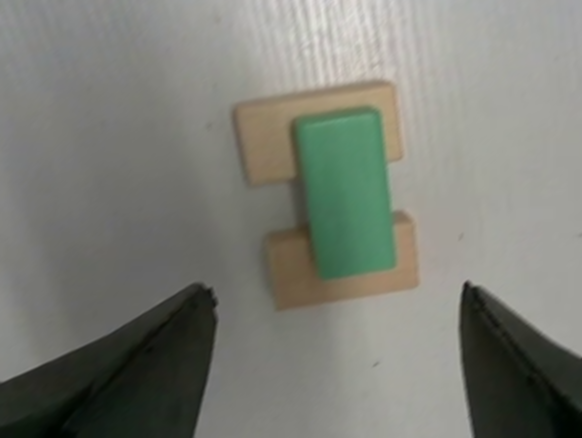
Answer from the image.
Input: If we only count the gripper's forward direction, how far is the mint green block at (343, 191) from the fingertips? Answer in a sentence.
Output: Counting only the direction the gripper points, the mint green block at (343, 191) is ahead of the jaw tips by 0.073 meters.
